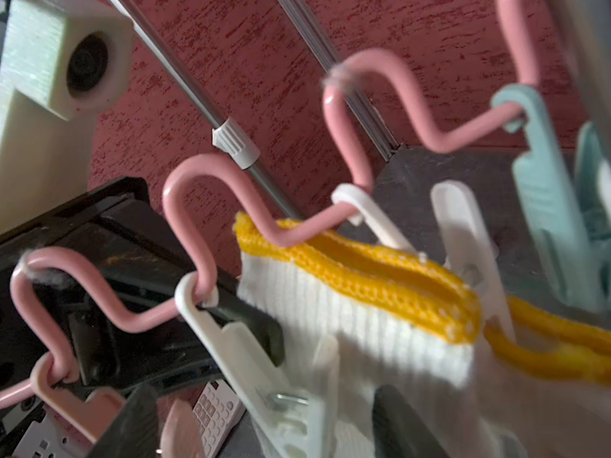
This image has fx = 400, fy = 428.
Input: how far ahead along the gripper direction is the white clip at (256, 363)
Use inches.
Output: About 1 inch.
